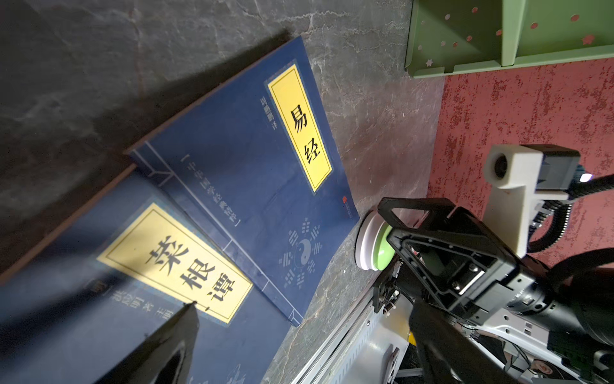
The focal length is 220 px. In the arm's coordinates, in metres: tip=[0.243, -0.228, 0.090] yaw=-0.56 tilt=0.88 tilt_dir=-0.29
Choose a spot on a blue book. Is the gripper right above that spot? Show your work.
Blue book: pixel (244, 159)
Spot straight below the gripper: (224, 255)
Gap right in the picture ≈ 0.019 m
Gap up in the picture ≈ 0.056 m
Picture right, in the arm's axes = (cos(yaw), sin(yaw)) = (cos(-0.56), sin(-0.56)) = (0.847, -0.531)
Picture up, in the arm's axes = (-sin(yaw), cos(yaw)) = (0.531, 0.847)
Move = gap right × picture right + gap up × picture up = 0.019 × (0.847, -0.531) + 0.056 × (0.531, 0.847) = (0.046, 0.037) m
New position = tip + move = (0.243, -0.228) + (0.046, 0.037) = (0.289, -0.191) m
Distance to move = √(0.046² + 0.037²) = 0.059 m
Lined up (within 0.02 m)? 0.059 ≥ 0.02, so no
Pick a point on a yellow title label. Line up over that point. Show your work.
Yellow title label: pixel (156, 251)
Spot straight below the gripper: (224, 255)
Gap right in the picture ≈ -0.034 m
Gap up in the picture ≈ 0.016 m
Picture right, in the arm's axes = (cos(yaw), sin(yaw)) = (cos(-0.56), sin(-0.56)) = (0.847, -0.531)
Picture up, in the arm's axes = (-sin(yaw), cos(yaw)) = (0.531, 0.847)
Move = gap right × picture right + gap up × picture up = -0.034 × (0.847, -0.531) + 0.016 × (0.531, 0.847) = (-0.020, 0.032) m
New position = tip + move = (0.243, -0.228) + (-0.020, 0.032) = (0.223, -0.196) m
Distance to move = √((-0.020)² + 0.032²) = 0.038 m
Lined up before the move (within 0.02 m)? 0.038 ≥ 0.02, so no
